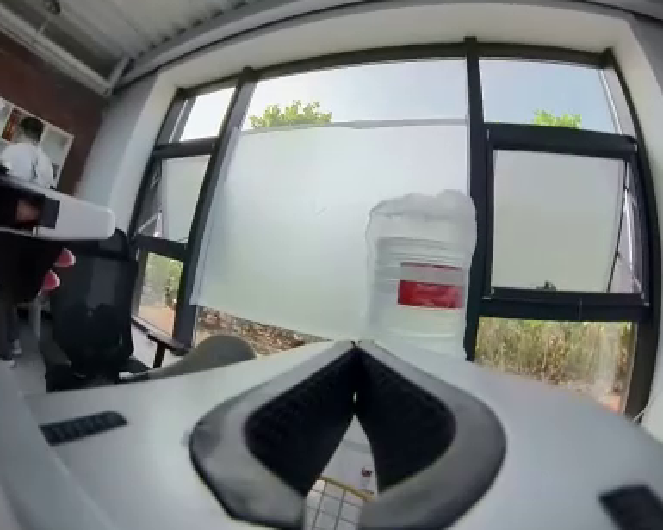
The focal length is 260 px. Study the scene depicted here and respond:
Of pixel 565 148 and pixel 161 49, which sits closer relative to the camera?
pixel 565 148

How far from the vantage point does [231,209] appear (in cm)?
167.0

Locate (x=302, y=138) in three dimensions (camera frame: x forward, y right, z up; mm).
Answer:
(1498, -195, 786)

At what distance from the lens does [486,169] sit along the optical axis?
0.998 metres

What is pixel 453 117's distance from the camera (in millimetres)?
1142

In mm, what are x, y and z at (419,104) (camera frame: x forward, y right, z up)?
(1222, 489, 895)

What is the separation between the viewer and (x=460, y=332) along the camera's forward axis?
1.900 ft

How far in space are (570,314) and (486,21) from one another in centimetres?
155.9

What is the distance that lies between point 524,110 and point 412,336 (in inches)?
53.24

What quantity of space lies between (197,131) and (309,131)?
3.953 ft

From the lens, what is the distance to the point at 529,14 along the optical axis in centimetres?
73.1

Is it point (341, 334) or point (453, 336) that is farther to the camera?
point (341, 334)

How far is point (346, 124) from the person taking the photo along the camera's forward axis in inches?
54.35

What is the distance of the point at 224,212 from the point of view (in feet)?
5.563

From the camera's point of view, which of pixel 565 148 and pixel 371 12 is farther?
pixel 371 12

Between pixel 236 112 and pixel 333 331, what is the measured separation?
1.679 meters

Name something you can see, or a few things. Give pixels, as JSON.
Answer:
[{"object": "wire chair", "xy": [333, 520]}]

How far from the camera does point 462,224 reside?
54.5 cm
